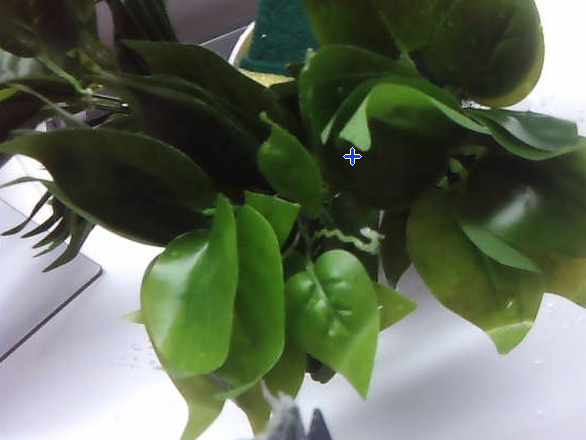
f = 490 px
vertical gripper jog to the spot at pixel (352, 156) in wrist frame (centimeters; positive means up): 2
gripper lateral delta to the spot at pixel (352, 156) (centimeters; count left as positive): -1
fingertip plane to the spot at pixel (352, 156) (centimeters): 9
